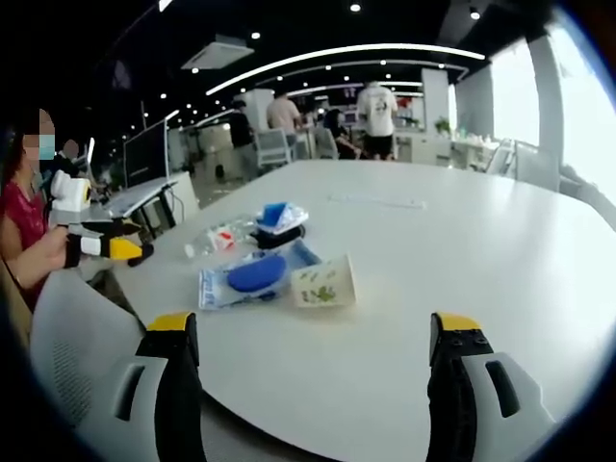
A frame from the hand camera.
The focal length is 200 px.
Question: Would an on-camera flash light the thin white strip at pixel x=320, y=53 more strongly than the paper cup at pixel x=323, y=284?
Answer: No

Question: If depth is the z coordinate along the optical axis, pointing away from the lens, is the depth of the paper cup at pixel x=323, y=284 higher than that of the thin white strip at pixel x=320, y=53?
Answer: No

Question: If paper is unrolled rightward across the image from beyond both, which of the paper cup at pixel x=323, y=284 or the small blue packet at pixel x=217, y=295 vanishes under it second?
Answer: The paper cup

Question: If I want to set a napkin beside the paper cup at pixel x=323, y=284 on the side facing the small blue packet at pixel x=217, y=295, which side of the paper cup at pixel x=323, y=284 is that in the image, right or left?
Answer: Left

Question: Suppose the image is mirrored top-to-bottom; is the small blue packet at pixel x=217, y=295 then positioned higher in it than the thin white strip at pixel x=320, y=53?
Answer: Yes

